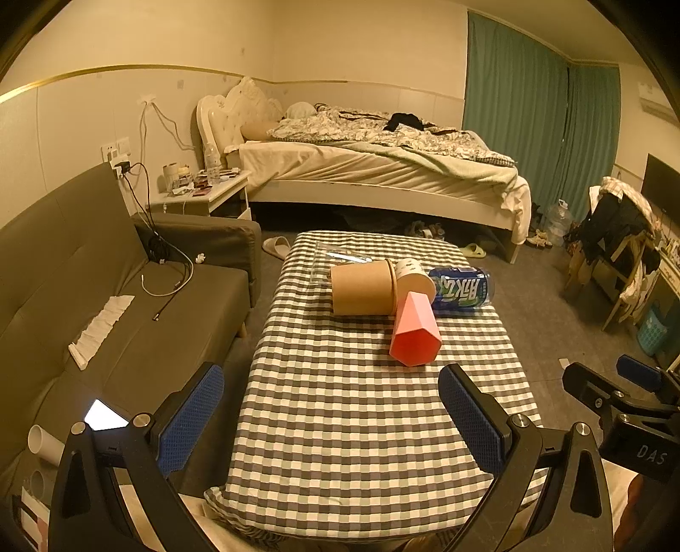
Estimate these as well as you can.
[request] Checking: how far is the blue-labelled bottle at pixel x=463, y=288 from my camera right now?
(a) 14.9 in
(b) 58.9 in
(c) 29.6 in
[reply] (a)
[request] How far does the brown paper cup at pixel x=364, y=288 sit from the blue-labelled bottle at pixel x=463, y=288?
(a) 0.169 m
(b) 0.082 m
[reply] (a)
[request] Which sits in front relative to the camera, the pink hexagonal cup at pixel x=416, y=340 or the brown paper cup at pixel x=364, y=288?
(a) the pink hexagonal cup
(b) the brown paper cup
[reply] (a)
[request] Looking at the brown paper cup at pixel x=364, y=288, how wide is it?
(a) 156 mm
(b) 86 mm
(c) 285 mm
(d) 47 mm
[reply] (b)
